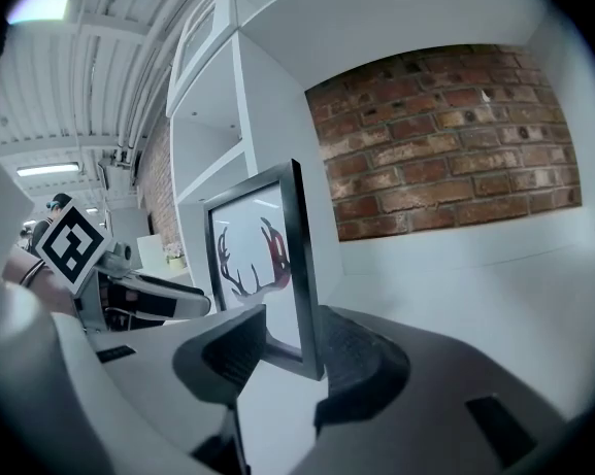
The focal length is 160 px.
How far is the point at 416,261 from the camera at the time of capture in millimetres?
276

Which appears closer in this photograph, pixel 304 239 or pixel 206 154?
pixel 304 239

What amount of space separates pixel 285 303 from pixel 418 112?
0.50 meters

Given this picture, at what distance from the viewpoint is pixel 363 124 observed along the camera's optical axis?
0.34 meters

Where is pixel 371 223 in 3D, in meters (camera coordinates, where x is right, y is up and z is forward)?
(0.197, 0.037, 0.391)

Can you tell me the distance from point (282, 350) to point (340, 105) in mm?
553

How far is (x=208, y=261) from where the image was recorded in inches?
7.67

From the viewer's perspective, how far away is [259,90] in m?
0.16

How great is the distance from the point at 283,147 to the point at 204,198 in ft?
0.74

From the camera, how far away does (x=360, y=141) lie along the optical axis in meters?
0.36

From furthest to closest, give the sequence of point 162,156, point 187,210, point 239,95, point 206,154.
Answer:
point 162,156 → point 206,154 → point 187,210 → point 239,95

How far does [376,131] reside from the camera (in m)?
0.33

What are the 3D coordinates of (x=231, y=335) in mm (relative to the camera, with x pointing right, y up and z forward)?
(-31, -48, 65)

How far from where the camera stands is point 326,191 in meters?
0.32

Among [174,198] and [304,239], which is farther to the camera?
[174,198]

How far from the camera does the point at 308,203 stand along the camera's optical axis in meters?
0.24

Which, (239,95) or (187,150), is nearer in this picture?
(239,95)

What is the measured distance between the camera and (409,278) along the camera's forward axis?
0.26 metres

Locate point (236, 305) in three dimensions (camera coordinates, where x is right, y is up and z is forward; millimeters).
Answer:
(-74, -84, 175)

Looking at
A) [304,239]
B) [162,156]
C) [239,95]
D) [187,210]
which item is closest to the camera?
[304,239]

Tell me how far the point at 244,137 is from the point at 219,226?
111 mm

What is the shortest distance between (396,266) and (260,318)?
1.019 feet

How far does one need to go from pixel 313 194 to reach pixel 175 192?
1.016ft
